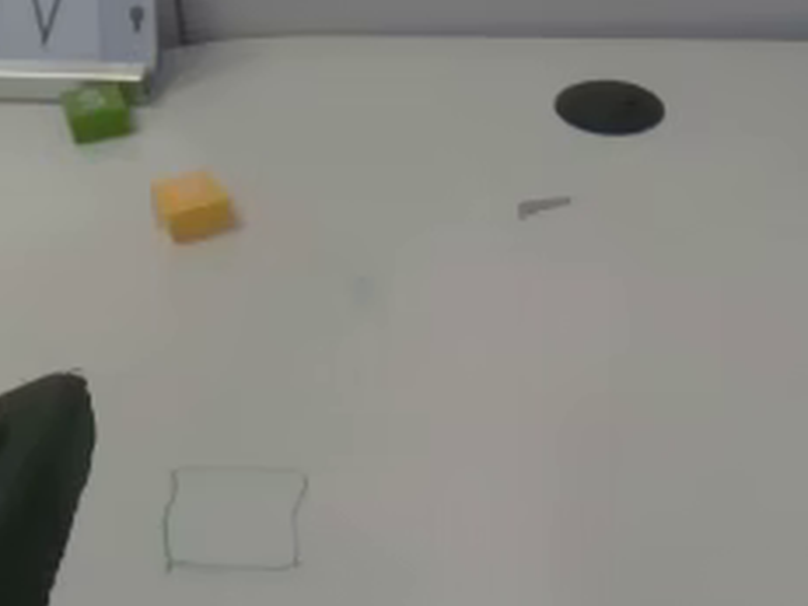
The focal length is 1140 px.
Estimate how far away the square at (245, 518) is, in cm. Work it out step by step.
Actual size ≈ 4.7 cm
Endpoints: (166, 518), (295, 518)
Size in the image = 295 - 166 = 129 px
Distance from the camera = focal length * actual size / size in the image = 1140 * 4.7 / 129 = 41.5 cm
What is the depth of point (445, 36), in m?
0.671
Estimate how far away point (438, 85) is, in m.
0.629
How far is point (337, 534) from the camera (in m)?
0.405
